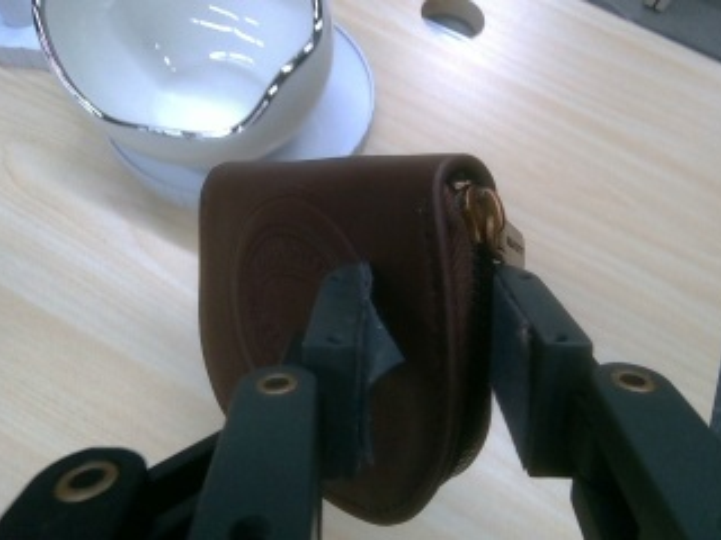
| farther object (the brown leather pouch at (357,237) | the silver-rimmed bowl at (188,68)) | the silver-rimmed bowl |
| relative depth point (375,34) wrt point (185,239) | 0.077 metres |
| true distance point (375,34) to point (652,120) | 0.214 metres |
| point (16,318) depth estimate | 0.253 metres |
